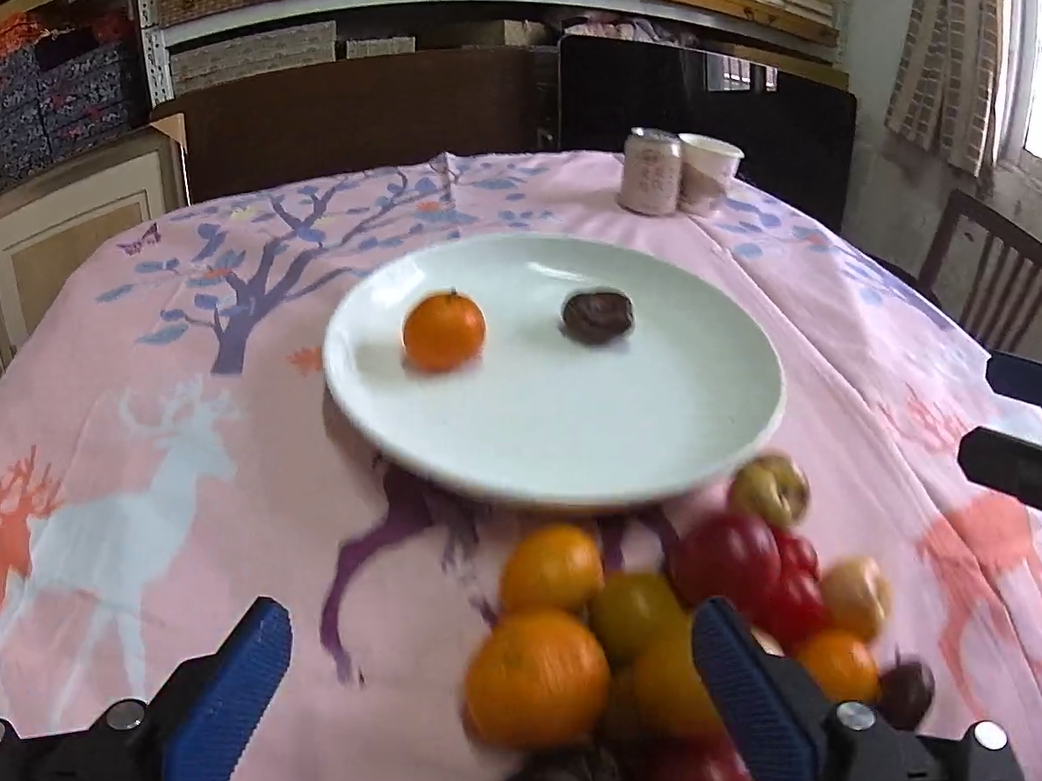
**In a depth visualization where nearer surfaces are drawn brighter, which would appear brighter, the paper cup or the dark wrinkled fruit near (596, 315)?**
the dark wrinkled fruit

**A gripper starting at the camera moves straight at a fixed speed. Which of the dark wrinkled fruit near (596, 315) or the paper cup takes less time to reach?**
the dark wrinkled fruit

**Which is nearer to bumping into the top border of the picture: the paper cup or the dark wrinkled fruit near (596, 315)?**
the paper cup

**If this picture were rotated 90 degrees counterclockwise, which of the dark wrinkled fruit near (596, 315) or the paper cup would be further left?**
the paper cup

